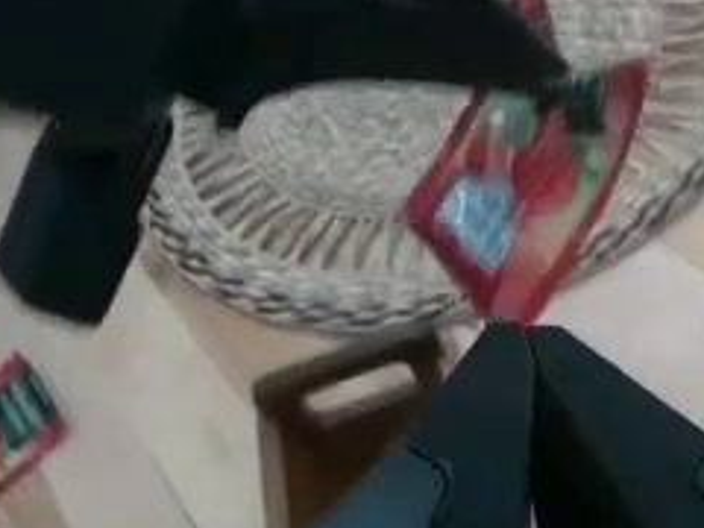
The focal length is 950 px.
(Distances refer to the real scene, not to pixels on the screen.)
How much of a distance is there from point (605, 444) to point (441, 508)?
17 millimetres

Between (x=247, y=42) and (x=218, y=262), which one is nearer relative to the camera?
(x=247, y=42)

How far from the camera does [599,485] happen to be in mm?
74

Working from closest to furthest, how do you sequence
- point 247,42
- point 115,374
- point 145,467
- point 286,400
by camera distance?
point 247,42
point 286,400
point 145,467
point 115,374

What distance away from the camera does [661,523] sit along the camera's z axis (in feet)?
0.206

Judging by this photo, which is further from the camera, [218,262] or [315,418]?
[218,262]

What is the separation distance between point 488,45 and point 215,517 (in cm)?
24.6

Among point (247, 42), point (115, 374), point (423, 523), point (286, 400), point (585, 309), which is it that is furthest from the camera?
point (115, 374)

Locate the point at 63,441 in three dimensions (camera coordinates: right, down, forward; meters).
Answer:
(-0.127, 0.078, 0.441)

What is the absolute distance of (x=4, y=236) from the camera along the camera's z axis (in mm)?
216

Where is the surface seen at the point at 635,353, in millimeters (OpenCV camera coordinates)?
(110, 34, 364)

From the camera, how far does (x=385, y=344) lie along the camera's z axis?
0.335m

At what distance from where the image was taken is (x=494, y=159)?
22.2 cm

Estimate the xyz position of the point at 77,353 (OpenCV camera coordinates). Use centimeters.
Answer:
(-13.1, 4.2, 47.4)

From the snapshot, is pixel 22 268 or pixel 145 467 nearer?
pixel 22 268

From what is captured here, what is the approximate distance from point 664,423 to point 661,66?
0.409 m

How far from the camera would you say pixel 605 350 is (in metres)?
0.369

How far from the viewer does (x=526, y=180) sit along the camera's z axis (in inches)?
8.42

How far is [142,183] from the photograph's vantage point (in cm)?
21.3

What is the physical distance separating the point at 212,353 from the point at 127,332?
0.053 meters

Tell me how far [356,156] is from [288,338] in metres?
0.108

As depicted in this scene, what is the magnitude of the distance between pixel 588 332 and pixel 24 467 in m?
0.252

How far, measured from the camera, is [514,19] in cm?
20.6
